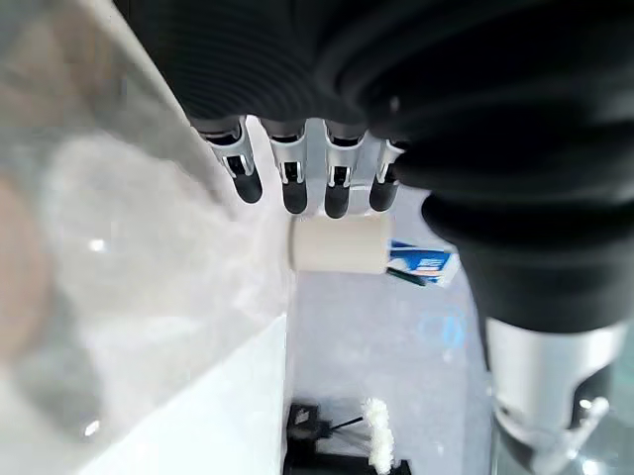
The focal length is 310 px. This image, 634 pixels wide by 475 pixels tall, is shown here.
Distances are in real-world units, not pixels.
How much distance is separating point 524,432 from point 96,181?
18.6 centimetres

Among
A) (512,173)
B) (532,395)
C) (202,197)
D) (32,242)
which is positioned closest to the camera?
(512,173)

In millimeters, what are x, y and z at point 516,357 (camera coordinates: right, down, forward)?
(69, 36, 110)

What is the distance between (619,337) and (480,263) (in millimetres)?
52

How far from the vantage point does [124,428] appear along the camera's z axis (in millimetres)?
114

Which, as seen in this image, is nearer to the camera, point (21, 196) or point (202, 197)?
point (21, 196)

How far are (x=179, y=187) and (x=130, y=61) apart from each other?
4.9 centimetres

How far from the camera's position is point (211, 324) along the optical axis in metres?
0.18

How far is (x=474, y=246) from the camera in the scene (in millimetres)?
80

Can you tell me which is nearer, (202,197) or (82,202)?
(82,202)

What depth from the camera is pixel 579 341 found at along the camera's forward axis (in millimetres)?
92

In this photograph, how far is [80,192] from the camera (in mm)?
89

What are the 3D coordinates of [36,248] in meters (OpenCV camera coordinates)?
(-0.071, -0.001, 0.077)

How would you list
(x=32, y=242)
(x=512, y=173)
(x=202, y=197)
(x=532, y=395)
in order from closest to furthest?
1. (x=512, y=173)
2. (x=32, y=242)
3. (x=532, y=395)
4. (x=202, y=197)

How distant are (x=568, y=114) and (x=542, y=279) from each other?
0.148 feet

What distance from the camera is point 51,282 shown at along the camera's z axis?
82 millimetres

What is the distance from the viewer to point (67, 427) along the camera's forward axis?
9.0 centimetres

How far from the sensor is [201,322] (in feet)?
0.56

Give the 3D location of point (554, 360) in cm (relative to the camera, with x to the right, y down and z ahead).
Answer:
(7.6, 3.5, 10.1)

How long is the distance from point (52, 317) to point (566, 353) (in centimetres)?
14.9

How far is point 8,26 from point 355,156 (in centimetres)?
11.4

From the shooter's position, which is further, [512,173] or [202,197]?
[202,197]

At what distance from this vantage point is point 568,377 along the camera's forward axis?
0.10m
